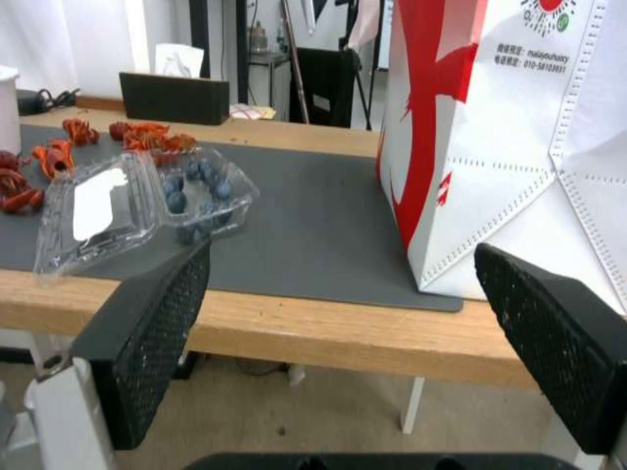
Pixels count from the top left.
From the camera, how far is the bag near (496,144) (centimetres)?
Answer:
23.7 centimetres
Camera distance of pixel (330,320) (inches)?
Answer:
10.2 inches
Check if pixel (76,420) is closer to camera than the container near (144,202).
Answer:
Yes
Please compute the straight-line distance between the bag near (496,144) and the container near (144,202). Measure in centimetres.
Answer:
33.9 centimetres
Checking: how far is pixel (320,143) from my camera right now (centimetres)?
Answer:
69.9 centimetres
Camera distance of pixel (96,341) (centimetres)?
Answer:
7.2 centimetres
